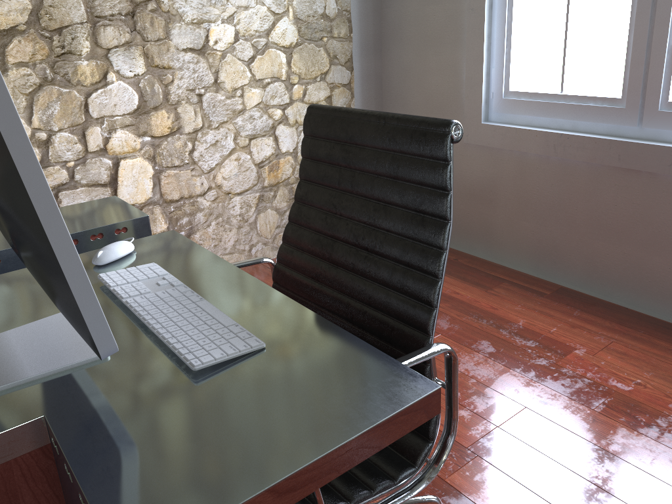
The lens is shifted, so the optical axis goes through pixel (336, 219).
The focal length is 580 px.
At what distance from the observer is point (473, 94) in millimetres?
2883

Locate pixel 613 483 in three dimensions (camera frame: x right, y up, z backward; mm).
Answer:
(739, -701, -1544)

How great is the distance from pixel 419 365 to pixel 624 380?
4.15 ft

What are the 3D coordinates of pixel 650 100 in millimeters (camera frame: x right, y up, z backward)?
(1245, 471, -2303)

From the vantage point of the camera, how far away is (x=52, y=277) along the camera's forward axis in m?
0.70

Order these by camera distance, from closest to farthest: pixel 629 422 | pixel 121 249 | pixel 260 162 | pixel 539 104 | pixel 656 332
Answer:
pixel 121 249 < pixel 629 422 < pixel 656 332 < pixel 539 104 < pixel 260 162

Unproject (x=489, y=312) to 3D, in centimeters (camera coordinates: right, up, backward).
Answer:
(65, -39, -246)

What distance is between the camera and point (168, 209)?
2.73 m

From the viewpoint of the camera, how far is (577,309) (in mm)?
2453

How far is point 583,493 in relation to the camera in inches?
59.7

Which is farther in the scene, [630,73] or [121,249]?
[630,73]

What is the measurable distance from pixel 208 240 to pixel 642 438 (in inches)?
78.8

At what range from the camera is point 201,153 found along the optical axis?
276cm

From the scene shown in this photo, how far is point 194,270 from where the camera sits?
1171 mm

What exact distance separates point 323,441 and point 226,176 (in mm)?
2308

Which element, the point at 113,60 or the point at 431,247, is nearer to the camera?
the point at 431,247

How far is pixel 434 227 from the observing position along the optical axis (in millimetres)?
1041

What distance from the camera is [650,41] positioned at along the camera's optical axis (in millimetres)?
2265

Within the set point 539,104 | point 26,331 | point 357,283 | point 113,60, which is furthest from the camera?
point 539,104

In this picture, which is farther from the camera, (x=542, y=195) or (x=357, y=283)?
(x=542, y=195)

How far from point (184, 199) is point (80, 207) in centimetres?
112

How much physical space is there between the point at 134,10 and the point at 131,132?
508 millimetres

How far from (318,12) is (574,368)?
2.07 meters
